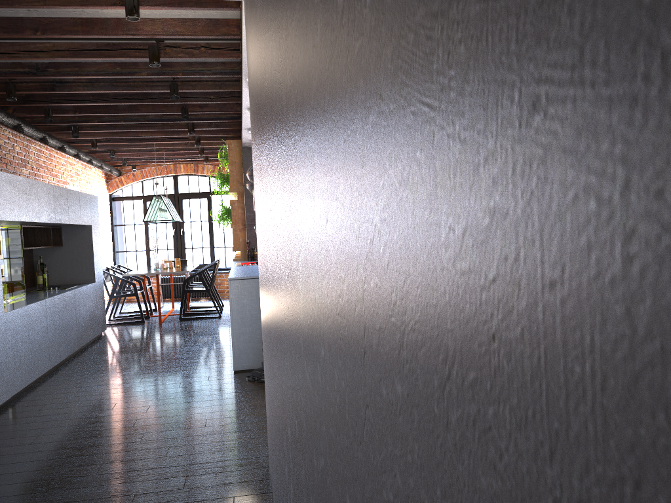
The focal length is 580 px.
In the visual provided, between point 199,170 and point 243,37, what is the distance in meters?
7.86

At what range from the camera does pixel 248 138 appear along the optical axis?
7320mm

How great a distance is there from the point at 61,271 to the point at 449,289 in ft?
25.5

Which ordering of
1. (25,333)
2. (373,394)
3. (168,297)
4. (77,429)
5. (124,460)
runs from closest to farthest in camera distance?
(373,394) → (124,460) → (77,429) → (25,333) → (168,297)

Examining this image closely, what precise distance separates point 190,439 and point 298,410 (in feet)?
9.29

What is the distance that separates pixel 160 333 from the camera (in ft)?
24.4

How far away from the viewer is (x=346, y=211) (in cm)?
41

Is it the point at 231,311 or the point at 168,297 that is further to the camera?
the point at 168,297

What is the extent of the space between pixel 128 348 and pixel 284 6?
6283 mm

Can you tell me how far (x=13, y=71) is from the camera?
4796 mm

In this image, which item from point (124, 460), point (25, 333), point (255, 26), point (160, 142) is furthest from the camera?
point (160, 142)

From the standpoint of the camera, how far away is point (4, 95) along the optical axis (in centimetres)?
574

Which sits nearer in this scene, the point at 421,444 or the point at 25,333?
the point at 421,444

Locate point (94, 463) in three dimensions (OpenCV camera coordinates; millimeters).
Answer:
(-1328, 1148, 3205)

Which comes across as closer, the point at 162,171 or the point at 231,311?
the point at 231,311

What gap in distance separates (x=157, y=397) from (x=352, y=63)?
177 inches

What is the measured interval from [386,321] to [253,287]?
16.1ft

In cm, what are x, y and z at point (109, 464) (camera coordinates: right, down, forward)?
(-124, 114, 319)

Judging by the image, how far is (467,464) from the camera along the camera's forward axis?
21cm

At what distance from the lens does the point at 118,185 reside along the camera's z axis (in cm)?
1137

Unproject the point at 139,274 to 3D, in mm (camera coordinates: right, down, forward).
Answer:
(-2716, 261, 8042)

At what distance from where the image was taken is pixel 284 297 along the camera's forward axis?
3.74 feet

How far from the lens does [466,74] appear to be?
19 cm
